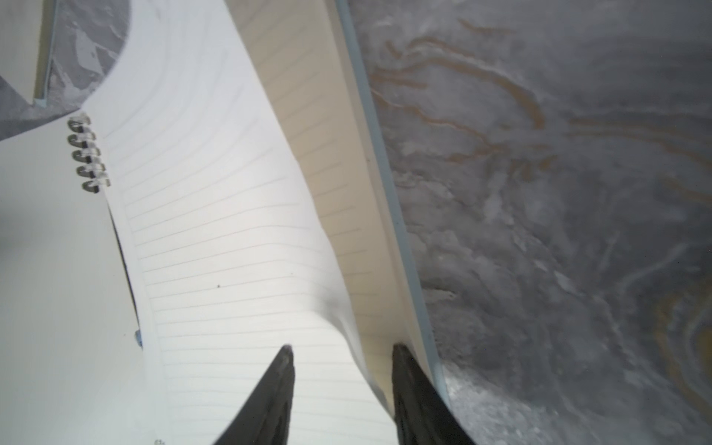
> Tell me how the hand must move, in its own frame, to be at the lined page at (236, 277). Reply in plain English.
That's 0.056 metres to the left, 0.007 metres up and 0.038 metres forward.
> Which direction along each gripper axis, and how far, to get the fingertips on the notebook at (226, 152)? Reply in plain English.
You'd move 0.055 metres to the left, 0.062 metres up and 0.051 metres forward.
